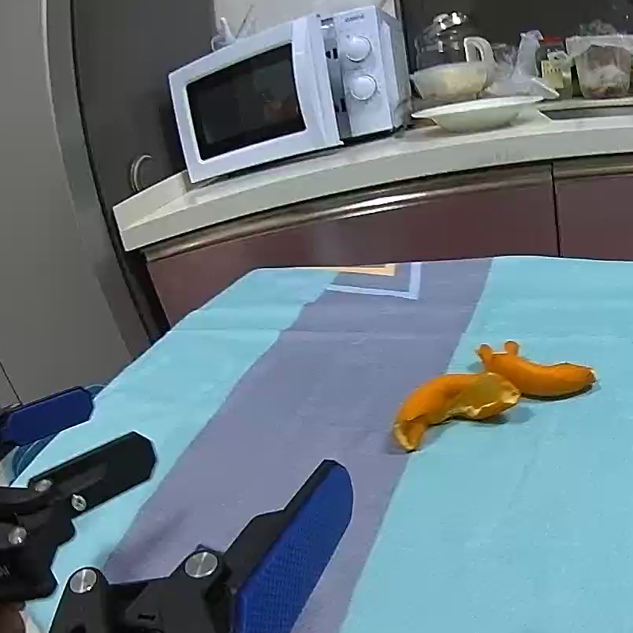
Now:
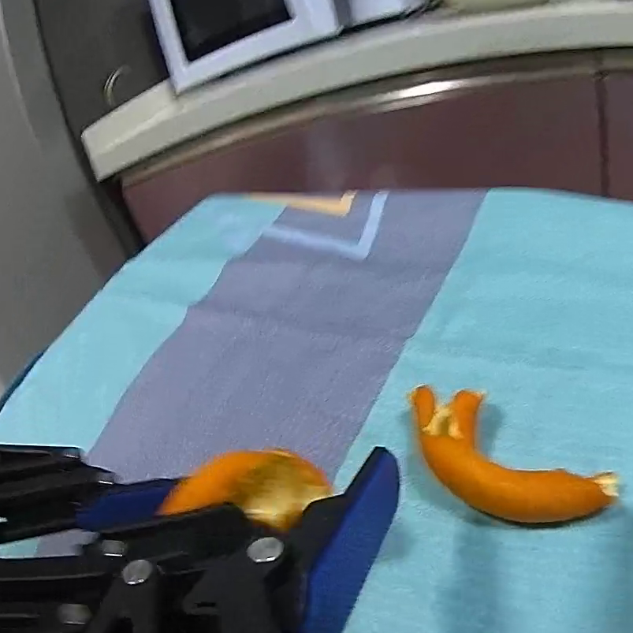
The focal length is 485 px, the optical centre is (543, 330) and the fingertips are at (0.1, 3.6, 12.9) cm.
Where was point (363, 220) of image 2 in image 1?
[407, 277]
